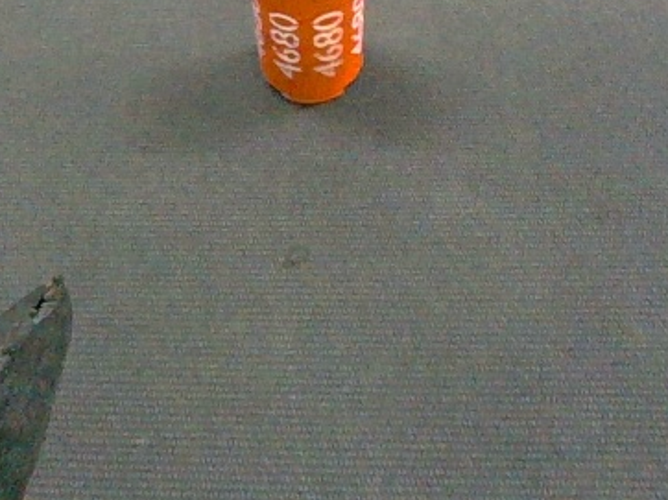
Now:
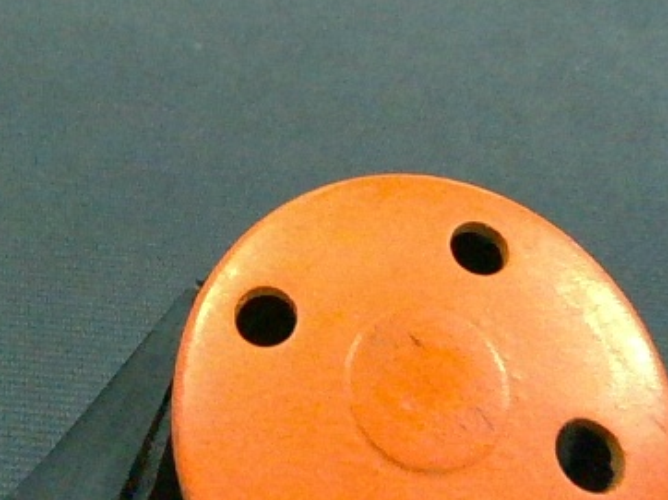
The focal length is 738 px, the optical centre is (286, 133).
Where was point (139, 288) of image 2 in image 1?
[137, 114]
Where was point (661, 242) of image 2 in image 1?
[584, 41]
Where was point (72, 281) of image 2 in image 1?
[81, 114]
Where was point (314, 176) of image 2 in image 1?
hidden
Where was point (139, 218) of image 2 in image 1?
[132, 61]
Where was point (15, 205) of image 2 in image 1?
[26, 61]
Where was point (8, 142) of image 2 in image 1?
[14, 13]
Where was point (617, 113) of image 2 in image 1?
out of view
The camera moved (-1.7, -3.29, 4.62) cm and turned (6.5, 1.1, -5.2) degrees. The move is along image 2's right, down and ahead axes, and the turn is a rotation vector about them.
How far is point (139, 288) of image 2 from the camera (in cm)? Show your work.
In image 1: (137, 114)
Lens distortion: small
With the camera's turn undone = (137, 114) rotated by (-6.5, -1.1, 5.2) degrees = (120, 184)
Parallax in y = 184 − 288 = -104 px
Pixels from centre = 184 − 133 = 51 px
Depth = (focal length × move down − pixels from centre × move ahead) ÷ parallax = (738 × (-3.29) − 51 × 4.62) ÷ (-104) = (-2428.02 − 235.62) ÷ (-104) = -2663.64 ÷ (-104) = 25.6 cm
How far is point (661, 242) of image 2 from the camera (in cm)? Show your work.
In image 1: (584, 41)
Lens distortion: small
With the camera's turn undone = (584, 41) rotated by (-6.5, -1.1, 5.2) degrees = (569, 152)
Parallax in x = 569 − 661 = -92 px
Pixels from centre = 569 − 286 = 283 px
Depth = (focal length × move right − pixels from centre × move ahead) ÷ parallax = (738 × (-1.7) − 283 × 4.62) ÷ (-92) = (-1254.6 − 1307.46) ÷ (-92) = -2562.06 ÷ (-92) = 27.8 cm
